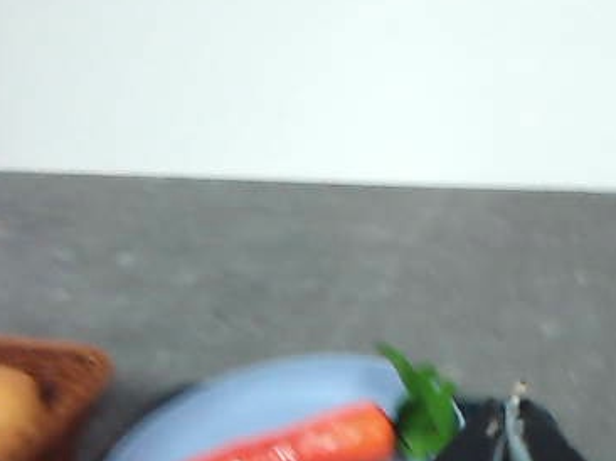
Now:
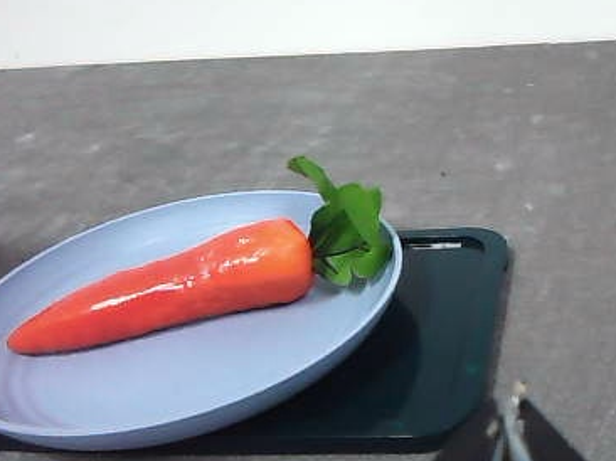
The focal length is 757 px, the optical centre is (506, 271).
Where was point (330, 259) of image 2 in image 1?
[406, 437]
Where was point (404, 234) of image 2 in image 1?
[464, 401]
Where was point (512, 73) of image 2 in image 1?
[558, 223]
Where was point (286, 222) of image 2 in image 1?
[375, 407]
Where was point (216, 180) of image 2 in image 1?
[298, 324]
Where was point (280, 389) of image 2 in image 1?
out of view
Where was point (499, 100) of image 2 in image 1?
[546, 254]
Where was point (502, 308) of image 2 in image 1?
out of view
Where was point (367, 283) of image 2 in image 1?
hidden
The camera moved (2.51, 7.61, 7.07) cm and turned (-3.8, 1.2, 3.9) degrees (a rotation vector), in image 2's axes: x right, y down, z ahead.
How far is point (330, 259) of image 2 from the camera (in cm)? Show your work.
In image 1: (406, 437)
Lens distortion: small
With the camera's turn undone = (406, 437) rotated by (3.8, -1.2, -3.9) degrees = (401, 392)
Shift in y = 392 - 259 = 133 px
Pixels from centre = 392 - 271 = 121 px
Depth = (focal length * move down - pixels from centre * move ahead) / shift = (757 * 7.61 - 121 * 7.07) / 133 = (5760.77 - 855.47) / 133 = 4905.3 / 133 = 36.9 cm
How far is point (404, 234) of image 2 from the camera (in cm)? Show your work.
In image 1: (464, 401)
Lens distortion: small
With the camera's turn undone = (464, 401) rotated by (3.8, -1.2, -3.9) degrees = (456, 353)
Shift in y = 353 - 234 = 119 px
Pixels from centre = 353 - 271 = 82 px
Depth = (focal length * move down - pixels from centre * move ahead) / shift = (757 * 7.61 - 82 * 7.07) / 119 = (5760.77 - 579.74) / 119 = 5181.03 / 119 = 43.5 cm
